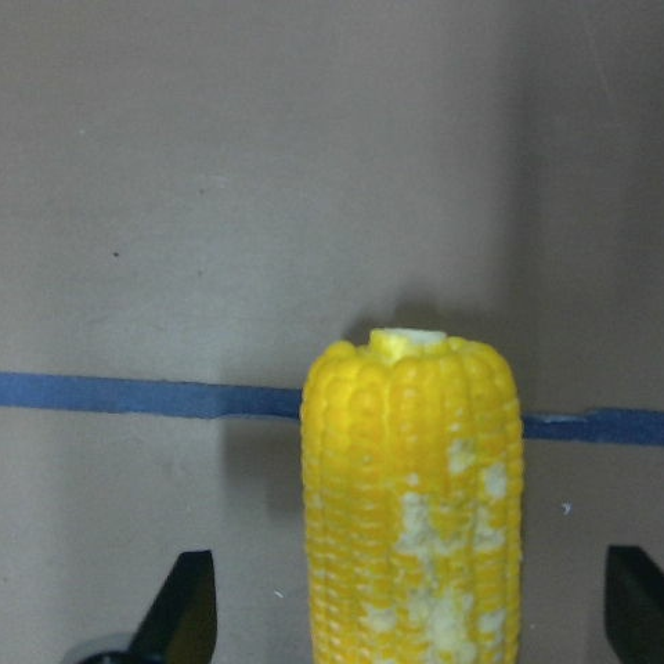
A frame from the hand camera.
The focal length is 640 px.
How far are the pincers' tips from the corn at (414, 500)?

0.040 m.

